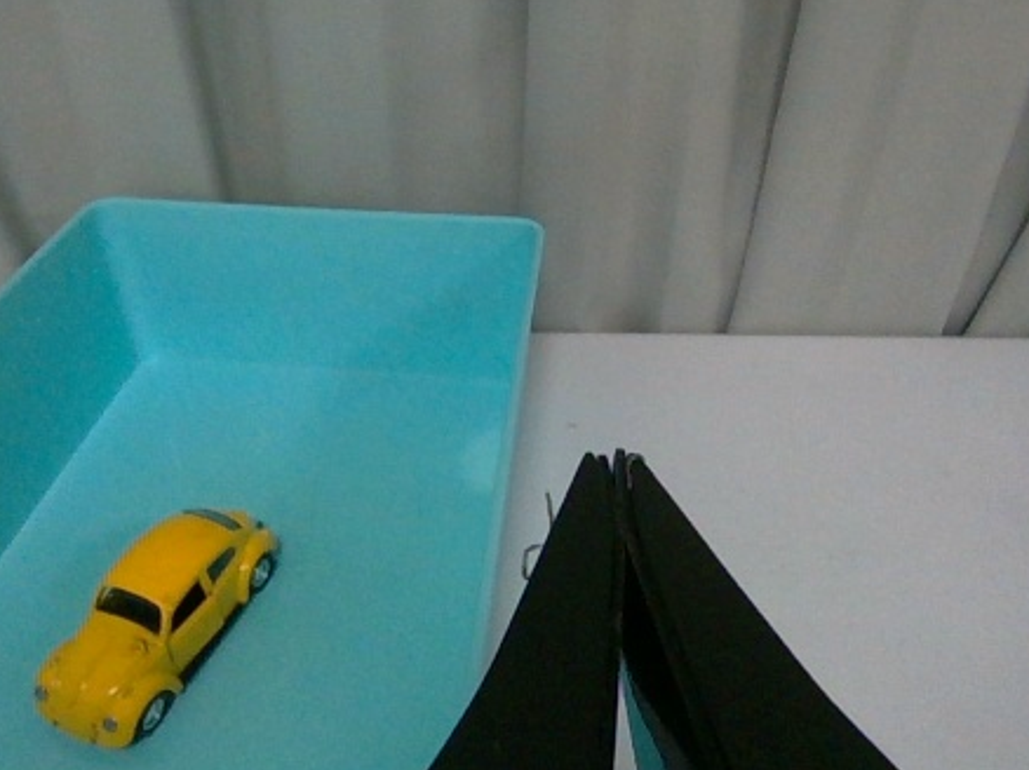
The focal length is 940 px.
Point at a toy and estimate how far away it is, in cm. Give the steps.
Pixel: (111, 684)
Edge pixels: (103, 582), (201, 656)
Size in the image = sqrt((201 - 103)^2 + (656 - 582)^2) = 123 px
True size: about 4.6 cm
Distance = focal length * true size / size in the image = 940 * 4.6 / 123 = 35.2 cm
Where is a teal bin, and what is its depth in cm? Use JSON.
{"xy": [304, 367], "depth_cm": 53.2}
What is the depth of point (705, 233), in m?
0.53
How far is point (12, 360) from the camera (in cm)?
42.3
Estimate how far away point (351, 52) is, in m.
0.47
